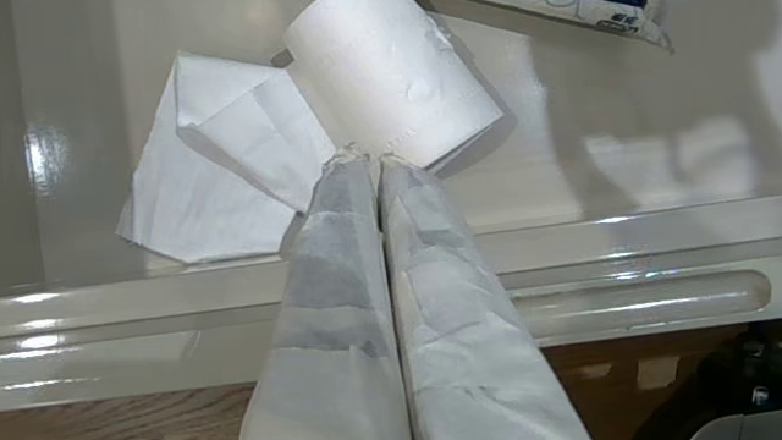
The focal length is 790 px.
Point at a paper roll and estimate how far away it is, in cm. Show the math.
Pixel: (401, 102)
Edge pixels: (321, 124), (443, 33)
Size in pixels = √((443 − 321)² + (124 − 33)²) = 152 px
Real size ≈ 7.8 cm
Depth = focal length × real size ÷ size in pixels = 790 × 7.8 ÷ 152 = 40.5 cm
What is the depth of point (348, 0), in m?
0.393
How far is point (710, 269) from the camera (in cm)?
23.4
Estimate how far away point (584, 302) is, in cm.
23.2
